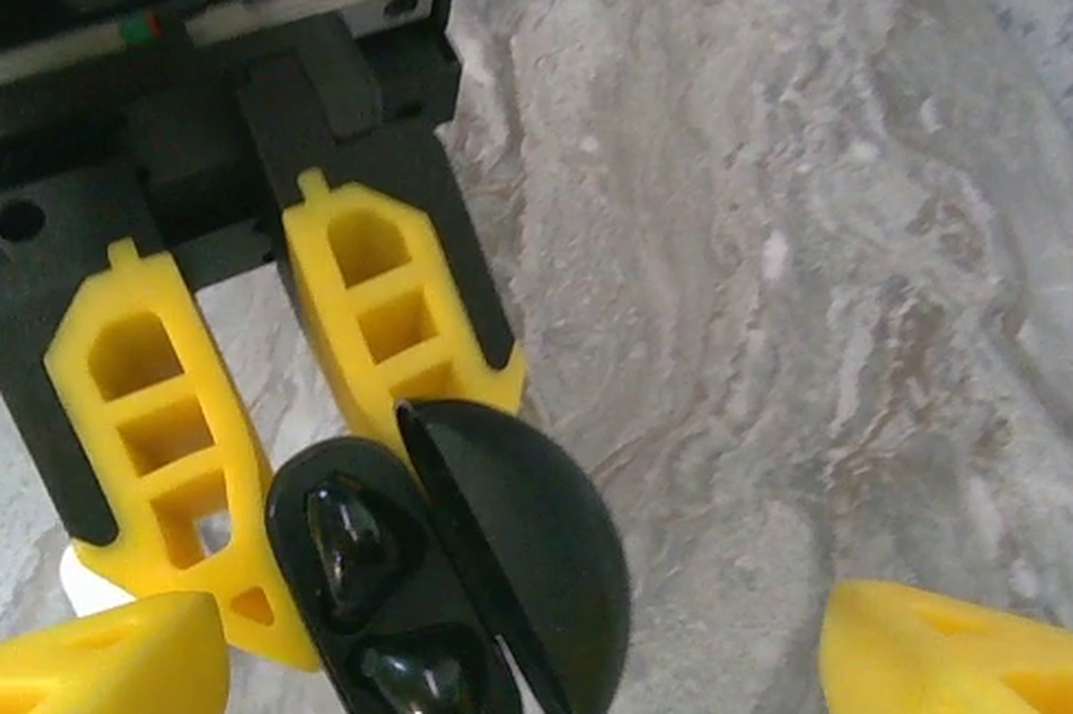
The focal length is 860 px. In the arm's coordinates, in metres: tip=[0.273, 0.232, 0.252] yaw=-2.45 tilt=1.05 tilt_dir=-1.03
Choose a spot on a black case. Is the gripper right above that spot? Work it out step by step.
Black case: pixel (385, 666)
Where the gripper would land: (525, 628)
Gap right in the picture: about -0.013 m
Gap up in the picture: about -0.002 m
Picture right, in the arm's axes = (cos(yaw), sin(yaw)) = (cos(-2.45), sin(-2.45)) = (-0.770, -0.638)
Picture up, in the arm's axes = (-sin(yaw), cos(yaw)) = (0.638, -0.770)
Move = gap right * picture right + gap up * picture up = -0.013 * (-0.770, -0.638) + (-0.002) * (0.638, -0.770) = (0.009, 0.010) m
Goal = tip + move = (0.273, 0.232) + (0.009, 0.010) = (0.282, 0.242) m
Length of the move = sqrt(0.009^2 + 0.010^2) = 0.013 m
Lined up (within 0.02 m)? 0.013 < 0.02, so yes
